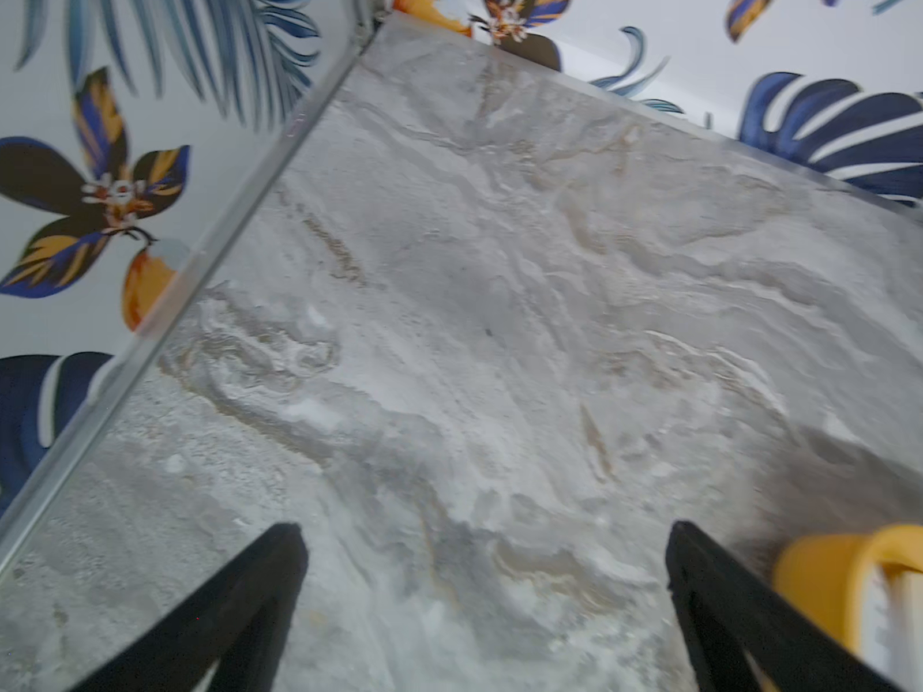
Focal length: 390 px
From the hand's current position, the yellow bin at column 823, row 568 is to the right.
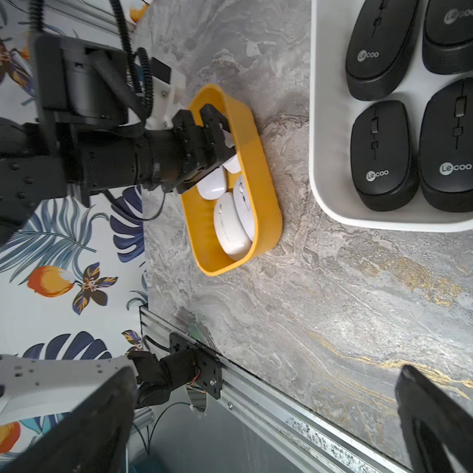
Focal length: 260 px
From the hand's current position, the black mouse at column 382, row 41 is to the right.
